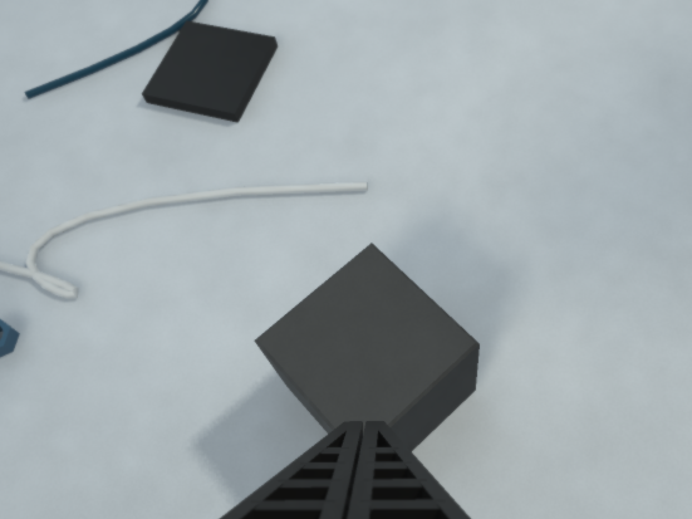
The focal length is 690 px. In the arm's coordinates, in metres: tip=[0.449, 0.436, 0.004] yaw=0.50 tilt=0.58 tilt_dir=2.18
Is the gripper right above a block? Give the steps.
Block: at (373, 351)
Where the gripper would land: (400, 512)
Gap right in the picture: about -0.004 m
Gap up in the picture: about 0.039 m
Picture right, in the arm's axes = (cos(yaw), sin(yaw)) = (cos(0.50), sin(0.50)) = (0.878, 0.479)
Picture up, in the arm's axes = (-sin(yaw), cos(yaw)) = (-0.479, 0.878)
Move = gap right * picture right + gap up * picture up = -0.004 * (0.878, 0.479) + 0.039 * (-0.479, 0.878) = (-0.022, 0.032) m
Goal = tip + move = (0.449, 0.436) + (-0.022, 0.032) = (0.427, 0.468) m
Distance to move = sqrt((-0.022)^2 + 0.032^2) = 0.039 m
Lined up (within 0.02 m)? 0.039 >= 0.02, so no
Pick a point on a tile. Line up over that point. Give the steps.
Tile: at (211, 71)
Where the gripper would land: (400, 512)
Gap right in the picture: about -0.083 m
Gap up in the picture: about 0.191 m
Picture right, in the arm's axes = (cos(yaw), sin(yaw)) = (cos(0.50), sin(0.50)) = (0.878, 0.479)
Picture up, in the arm's axes = (-sin(yaw), cos(yaw)) = (-0.479, 0.878)
Move = gap right * picture right + gap up * picture up = -0.083 * (0.878, 0.479) + 0.191 * (-0.479, 0.878) = (-0.164, 0.128) m
Goal = tip + move = (0.449, 0.436) + (-0.164, 0.128) = (0.285, 0.564) m
Distance to move = sqrt((-0.164)^2 + 0.128^2) = 0.208 m
Lined up before moving (within 0.02 m)? 0.208 >= 0.02, so no
